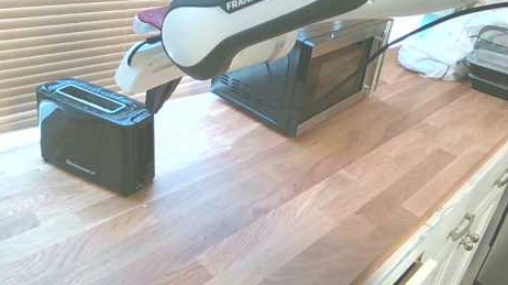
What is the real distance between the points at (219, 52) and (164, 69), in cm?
20.5
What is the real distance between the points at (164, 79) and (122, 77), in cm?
6.9
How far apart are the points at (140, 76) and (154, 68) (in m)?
0.026
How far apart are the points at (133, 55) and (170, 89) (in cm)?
15.3
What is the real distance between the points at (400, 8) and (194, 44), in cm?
21.0
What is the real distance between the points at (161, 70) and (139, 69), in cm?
4.6
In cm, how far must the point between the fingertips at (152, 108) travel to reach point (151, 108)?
1.5
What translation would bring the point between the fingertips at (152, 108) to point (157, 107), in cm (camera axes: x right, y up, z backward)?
1.3, 0.2, 1.4
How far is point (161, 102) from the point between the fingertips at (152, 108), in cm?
2.7
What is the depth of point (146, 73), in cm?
59.5
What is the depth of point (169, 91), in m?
0.717
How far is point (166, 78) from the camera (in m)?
0.653
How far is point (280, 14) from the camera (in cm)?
41.1
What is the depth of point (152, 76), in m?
0.615
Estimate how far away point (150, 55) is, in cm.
57.8
